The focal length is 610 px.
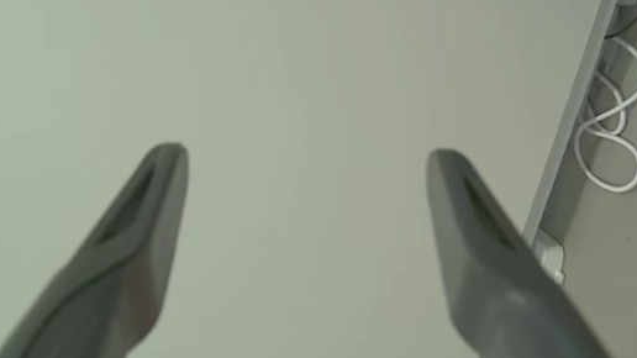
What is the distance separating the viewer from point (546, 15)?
74.3cm

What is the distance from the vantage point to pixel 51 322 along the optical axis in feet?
0.24

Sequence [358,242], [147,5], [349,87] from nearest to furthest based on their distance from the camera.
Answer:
[147,5] → [349,87] → [358,242]

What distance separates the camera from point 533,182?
2.870ft

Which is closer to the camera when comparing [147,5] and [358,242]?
[147,5]

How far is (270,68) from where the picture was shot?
29.56 inches

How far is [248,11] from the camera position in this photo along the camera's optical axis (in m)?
0.71

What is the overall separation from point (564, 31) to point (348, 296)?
501 mm

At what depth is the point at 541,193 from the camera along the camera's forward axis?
88.1 cm

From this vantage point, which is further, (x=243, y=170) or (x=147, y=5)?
(x=243, y=170)

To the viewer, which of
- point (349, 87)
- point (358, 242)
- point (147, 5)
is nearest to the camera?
point (147, 5)

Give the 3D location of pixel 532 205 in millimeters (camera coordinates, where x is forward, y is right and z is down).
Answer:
(894, 312, 38)

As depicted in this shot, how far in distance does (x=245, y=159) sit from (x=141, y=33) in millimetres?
214

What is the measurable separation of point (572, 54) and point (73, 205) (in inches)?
27.51

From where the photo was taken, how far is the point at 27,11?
68.9 centimetres

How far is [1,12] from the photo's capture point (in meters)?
0.69

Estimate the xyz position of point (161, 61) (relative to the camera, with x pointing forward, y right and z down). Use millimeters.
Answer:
(736, -196, -146)

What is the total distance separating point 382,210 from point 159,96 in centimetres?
35.0

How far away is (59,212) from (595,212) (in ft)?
2.48

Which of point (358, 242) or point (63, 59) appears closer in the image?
point (63, 59)

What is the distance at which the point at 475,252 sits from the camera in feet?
0.27

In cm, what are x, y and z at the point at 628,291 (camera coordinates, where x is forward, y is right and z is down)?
(79.4, 40.0, 14.6)
